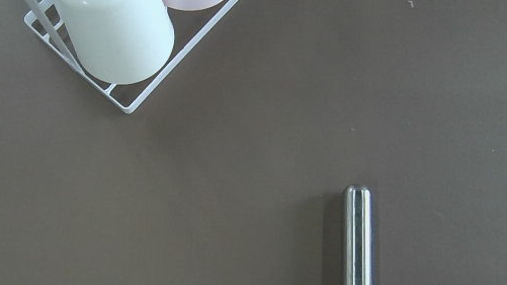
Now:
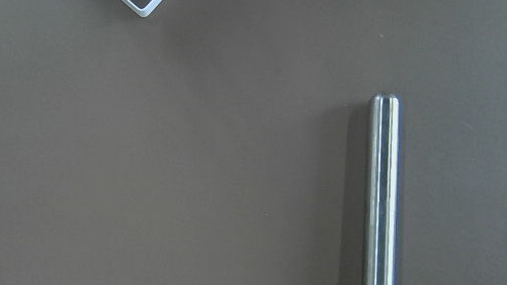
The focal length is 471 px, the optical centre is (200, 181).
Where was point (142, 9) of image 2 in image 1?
[126, 107]
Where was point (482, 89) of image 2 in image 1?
[449, 179]
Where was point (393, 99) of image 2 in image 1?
[364, 191]
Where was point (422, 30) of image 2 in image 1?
[390, 124]
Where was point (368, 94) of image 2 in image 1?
[342, 185]
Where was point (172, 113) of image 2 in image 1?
[155, 204]
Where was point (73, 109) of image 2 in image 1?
[60, 201]
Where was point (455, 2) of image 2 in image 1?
[420, 98]
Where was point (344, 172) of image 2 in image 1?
[321, 260]
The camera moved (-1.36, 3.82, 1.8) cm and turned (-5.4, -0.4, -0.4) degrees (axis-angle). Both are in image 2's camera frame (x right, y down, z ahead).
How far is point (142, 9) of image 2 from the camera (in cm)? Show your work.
In image 1: (126, 107)
Lens distortion: small
Corrected for the turn = (126, 107) rotated by (5.4, 0.4, 0.4) degrees = (129, 60)
Disparity in y = 60 − 9 = 51 px
Pixels from centre = 60 − 181 = -121 px
Depth = (focal length × move down − pixels from centre × move ahead) / disparity = (471 × 3.82 − (-121) × 1.8) / 51 = (1799.22 − (-217.8)) / 51 = 2017.02 / 51 = 39.5 cm
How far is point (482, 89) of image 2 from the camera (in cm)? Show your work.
In image 1: (449, 179)
Lens distortion: small
Corrected for the turn = (449, 179) rotated by (5.4, 0.4, 0.4) degrees = (455, 136)
Disparity in y = 136 − 89 = 47 px
Pixels from centre = 136 − 181 = -45 px
Depth = (focal length × move down − pixels from centre × move ahead) / disparity = (471 × 3.82 − (-45) × 1.8) / 47 = (1799.22 − (-81)) / 47 = 1880.22 / 47 = 40.0 cm
